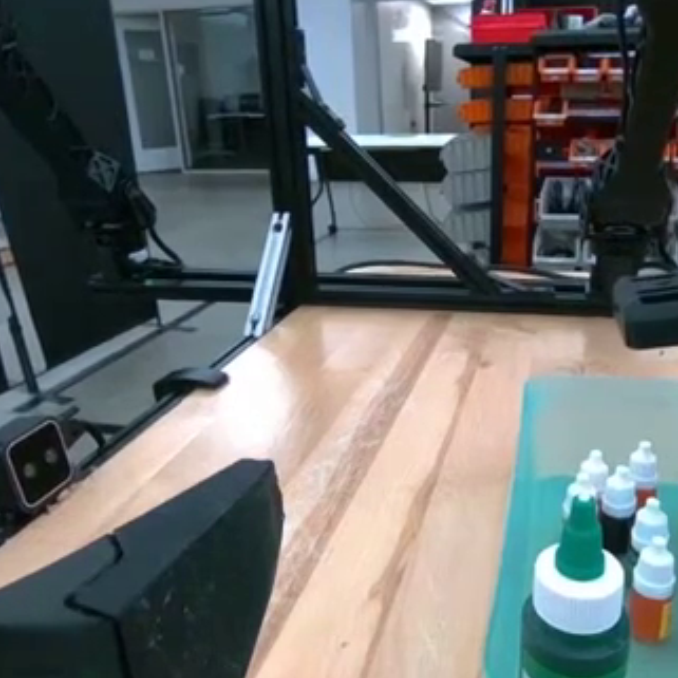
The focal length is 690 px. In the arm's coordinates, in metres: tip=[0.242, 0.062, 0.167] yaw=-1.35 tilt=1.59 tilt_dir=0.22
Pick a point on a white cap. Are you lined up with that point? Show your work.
White cap: pixel (579, 607)
Spot straight below the gripper: below the image
Offset right in the image ≈ 0.036 m
Offset up in the image ≈ 0.077 m
Image right, in the arm's axes = (cos(yaw), sin(yaw)) = (cos(-1.35), sin(-1.35)) = (0.219, -0.976)
Image up, in the arm's axes = (-sin(yaw), cos(yaw)) = (0.976, 0.219)
Move = offset right * image right + offset up * image up = 0.036 * (0.219, -0.976) + 0.077 * (0.976, 0.219) = (0.083, -0.018) m
Target = tip + move = (0.242, 0.062) + (0.083, -0.018) = (0.325, 0.044) m
Length of the move = sqrt(0.083^2 + (-0.018)^2) = 0.085 m
Lined up (within 0.02 m)? 0.085 >= 0.02, so no
